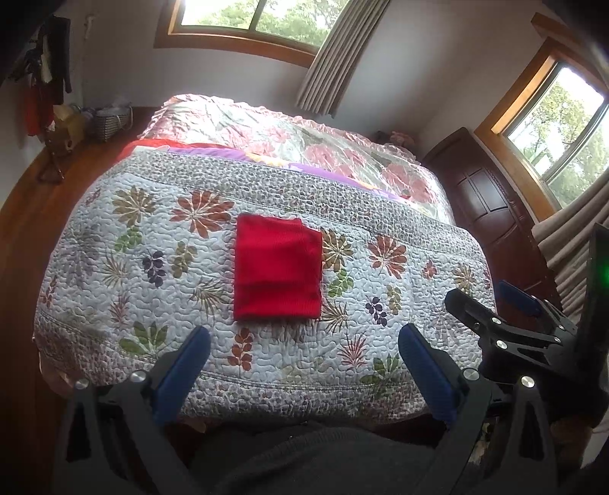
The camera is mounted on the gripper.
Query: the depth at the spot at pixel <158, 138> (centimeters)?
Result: Close to 90.2cm.
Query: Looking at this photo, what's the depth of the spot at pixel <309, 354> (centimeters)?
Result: Estimated at 49.6cm.
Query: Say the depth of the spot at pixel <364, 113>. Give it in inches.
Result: 69.1in.
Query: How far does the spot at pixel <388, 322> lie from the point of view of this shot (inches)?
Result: Depth: 23.4in.
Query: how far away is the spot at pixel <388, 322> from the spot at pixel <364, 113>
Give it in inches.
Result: I get 75.0in.
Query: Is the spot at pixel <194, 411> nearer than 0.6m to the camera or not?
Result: Yes
